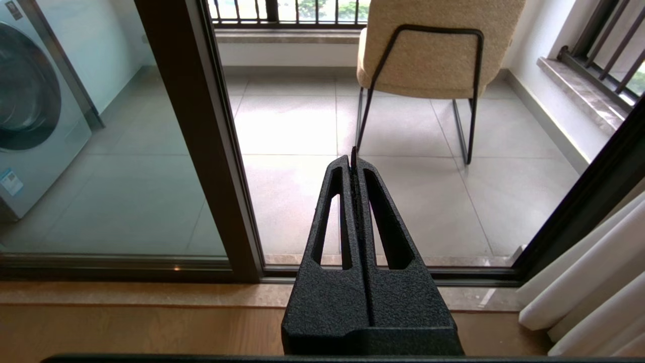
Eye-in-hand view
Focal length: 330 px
- How far from the camera would you say pixel x=422, y=15 is?
[A] 0.32 m
[B] 2.24 m
[C] 1.17 m
[D] 0.61 m
- C
- Can you estimate how far pixel x=422, y=15 is from pixel x=49, y=262?
[A] 5.71 m
[B] 1.59 m
[C] 3.73 m
[D] 2.43 m
- B
- Let me know the depth of pixel x=262, y=275.
[A] 1.19 m
[B] 0.68 m
[C] 0.38 m
[D] 0.22 m
- A
- What's the camera depth reading for pixel x=491, y=264?
[A] 0.83 m
[B] 1.23 m
- B
